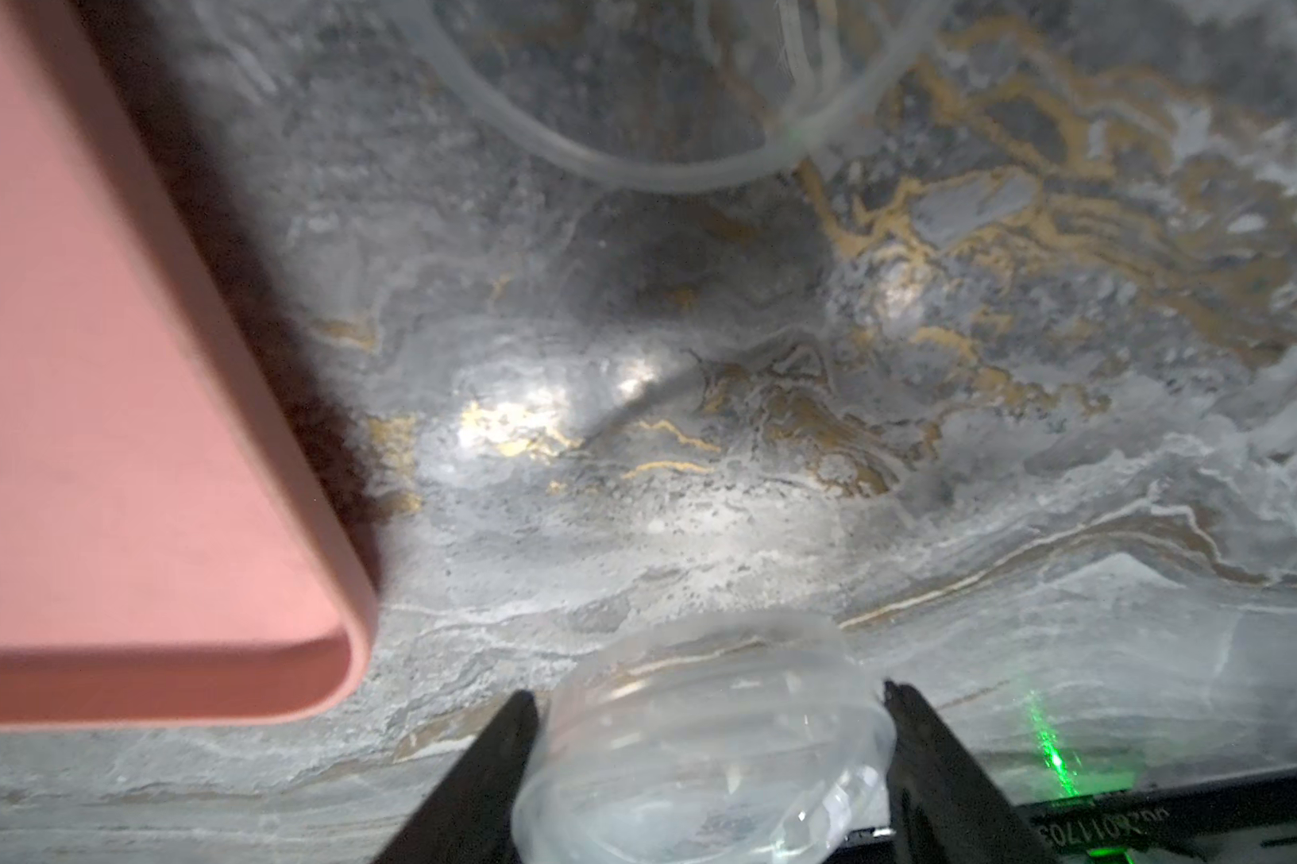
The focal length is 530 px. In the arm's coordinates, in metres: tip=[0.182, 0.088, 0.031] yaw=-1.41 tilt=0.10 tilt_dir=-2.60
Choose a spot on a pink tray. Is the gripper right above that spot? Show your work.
Pink tray: at (174, 592)
Spot straight below the gripper: (714, 594)
Gap right in the picture ≈ -0.114 m
Gap up in the picture ≈ 0.003 m
Picture right, in the arm's axes = (cos(yaw), sin(yaw)) = (cos(-1.41), sin(-1.41)) = (0.160, -0.987)
Picture up, in the arm's axes = (-sin(yaw), cos(yaw)) = (0.987, 0.160)
Move = gap right * picture right + gap up * picture up = -0.114 * (0.160, -0.987) + 0.003 * (0.987, 0.160) = (-0.015, 0.113) m
Target = tip + move = (0.182, 0.088) + (-0.015, 0.113) = (0.167, 0.201) m
Length of the move = sqrt((-0.015)^2 + 0.113^2) = 0.114 m
Lined up (within 0.02 m)? 0.114 >= 0.02, so no
